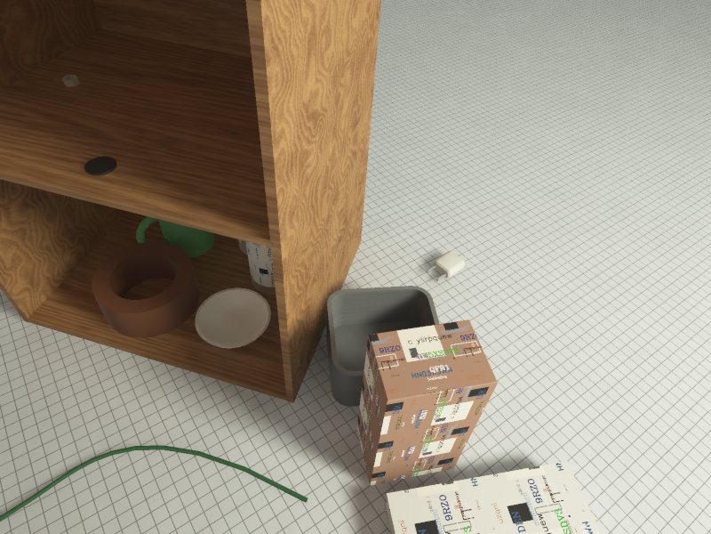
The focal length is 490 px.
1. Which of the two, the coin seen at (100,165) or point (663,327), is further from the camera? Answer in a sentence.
I'd go with point (663,327).
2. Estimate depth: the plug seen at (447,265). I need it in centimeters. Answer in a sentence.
The camera is 68.5 centimetres from the plug seen at (447,265).
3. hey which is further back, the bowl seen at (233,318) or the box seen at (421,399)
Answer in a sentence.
The bowl is the more distant one.
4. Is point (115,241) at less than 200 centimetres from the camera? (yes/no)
yes
